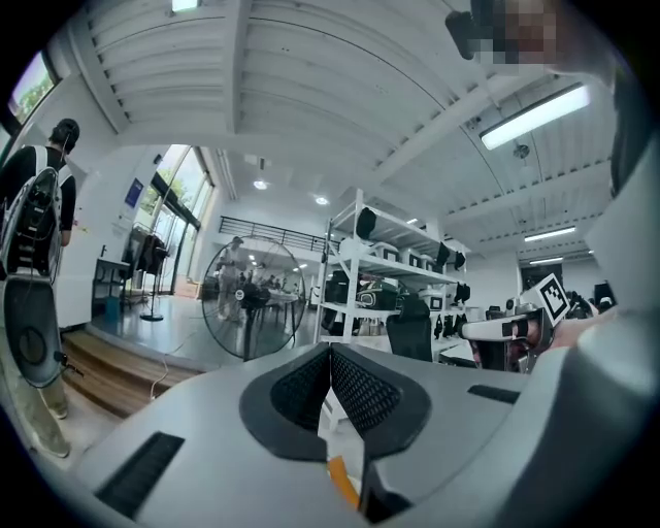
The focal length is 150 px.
how far the spot at x=196, y=194 from the spot at x=197, y=244
(in centimetres)
The distance is about 180 cm.

ok so the spot at x=197, y=244 and the spot at x=216, y=143, which one is further away from the camera in this shot
The spot at x=197, y=244 is further.

Work out how far the spot at x=413, y=270 is from the camera's viewpoint. (in centimetres)
Close to 138 cm.

So how far away from us is the spot at x=464, y=347 in this picture? (in centimetres)
Its depth is about 126 cm.

How far off is the spot at x=196, y=322 from the spot at x=464, y=347? (in centimetres)
Straight line: 389 cm.

Estimate the distance from the camera to the spot at x=196, y=322. (in centimetres)
213 cm.

